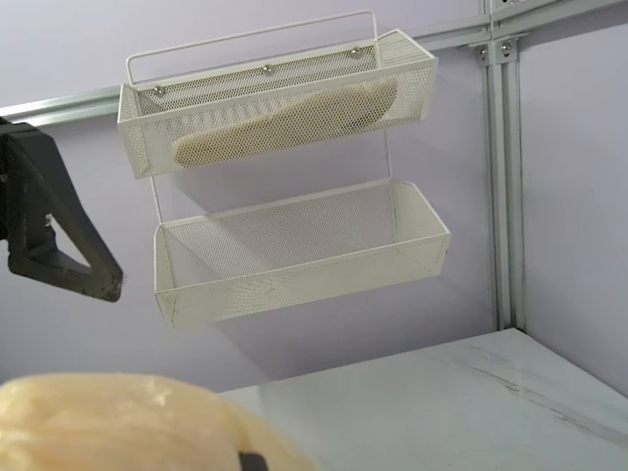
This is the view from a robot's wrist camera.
please estimate depth for point x=6, y=219
Tell me briefly.
Maybe 0.187 meters.
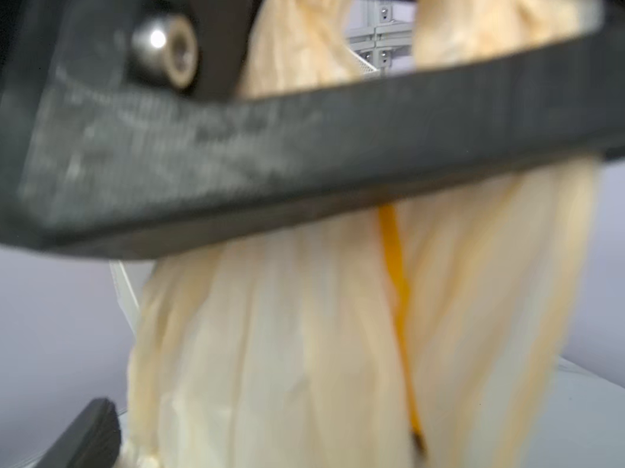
please estimate depth for point x=99, y=360
Tell me briefly.
Maybe 0.518 meters.
